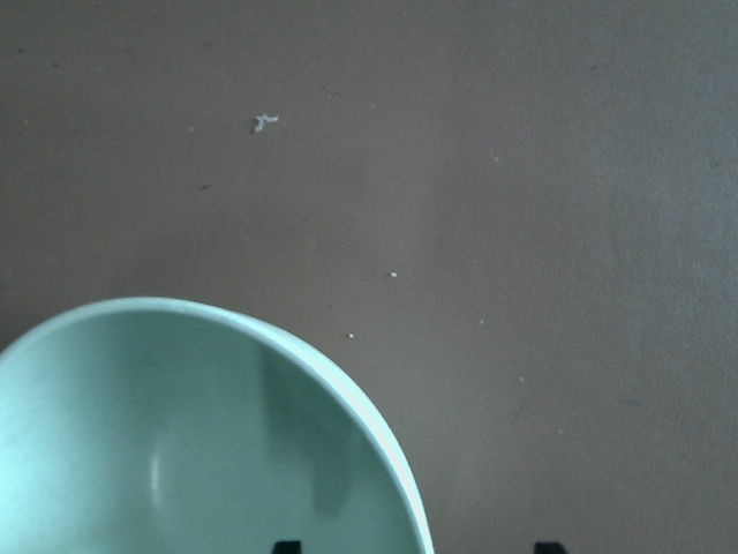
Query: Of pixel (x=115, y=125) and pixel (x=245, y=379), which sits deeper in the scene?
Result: Pixel (x=115, y=125).
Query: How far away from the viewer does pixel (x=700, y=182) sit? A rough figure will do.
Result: 15 cm.
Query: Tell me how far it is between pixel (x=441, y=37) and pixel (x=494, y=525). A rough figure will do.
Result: 16 cm.
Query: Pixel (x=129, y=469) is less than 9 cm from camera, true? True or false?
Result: False.
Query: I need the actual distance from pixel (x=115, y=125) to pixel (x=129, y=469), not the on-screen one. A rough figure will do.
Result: 12 cm.
